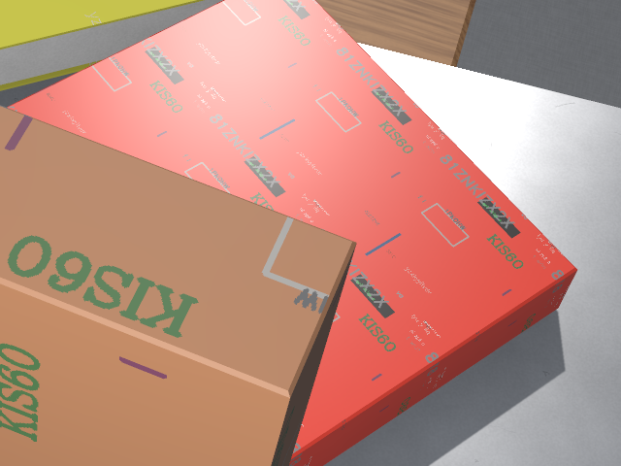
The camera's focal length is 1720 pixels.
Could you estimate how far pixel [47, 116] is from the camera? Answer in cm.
About 51.2 centimetres.
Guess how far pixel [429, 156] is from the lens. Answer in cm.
About 52.5 centimetres.
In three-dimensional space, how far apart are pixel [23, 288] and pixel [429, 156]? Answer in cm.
About 23.6 centimetres.
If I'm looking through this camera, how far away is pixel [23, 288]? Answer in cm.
About 30.9 centimetres.
